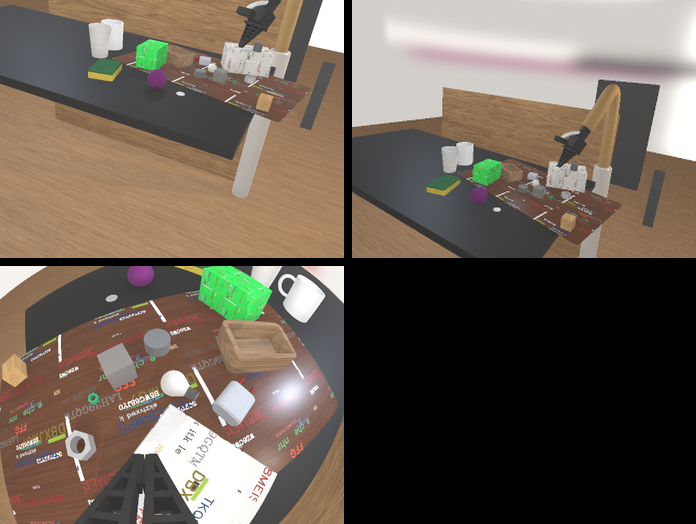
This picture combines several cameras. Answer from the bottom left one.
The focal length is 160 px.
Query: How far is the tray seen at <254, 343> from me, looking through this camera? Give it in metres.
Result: Somewhere near 0.243 m.
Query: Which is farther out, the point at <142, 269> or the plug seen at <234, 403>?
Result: My answer is the point at <142, 269>.
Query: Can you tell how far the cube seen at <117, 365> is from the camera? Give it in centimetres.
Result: Roughly 17.8 cm.
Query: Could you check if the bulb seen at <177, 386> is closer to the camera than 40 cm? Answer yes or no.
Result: Yes.
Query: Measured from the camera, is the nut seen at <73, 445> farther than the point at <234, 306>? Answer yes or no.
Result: No.
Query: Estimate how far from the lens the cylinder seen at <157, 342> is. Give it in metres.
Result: It's 0.212 m away.
